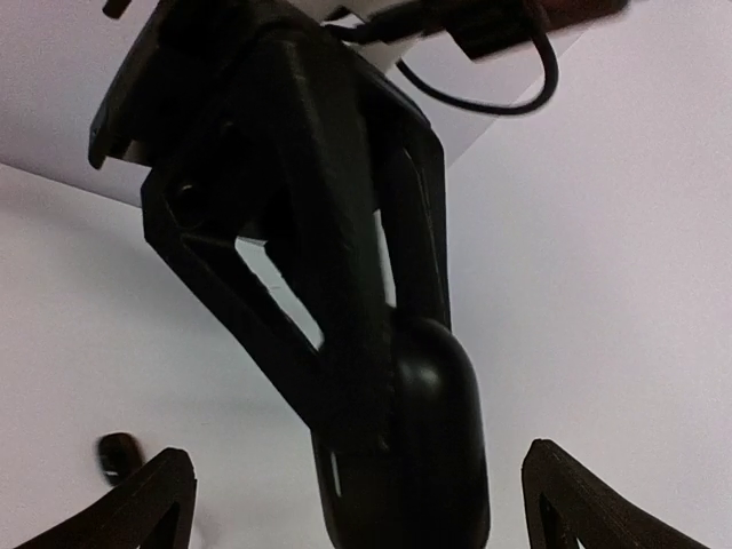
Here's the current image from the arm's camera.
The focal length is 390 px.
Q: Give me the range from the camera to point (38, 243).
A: 14.5 inches
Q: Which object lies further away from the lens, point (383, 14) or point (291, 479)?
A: Point (291, 479)
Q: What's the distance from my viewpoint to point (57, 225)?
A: 15.8 inches
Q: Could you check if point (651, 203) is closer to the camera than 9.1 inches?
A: No
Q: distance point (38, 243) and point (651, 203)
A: 31.1 inches
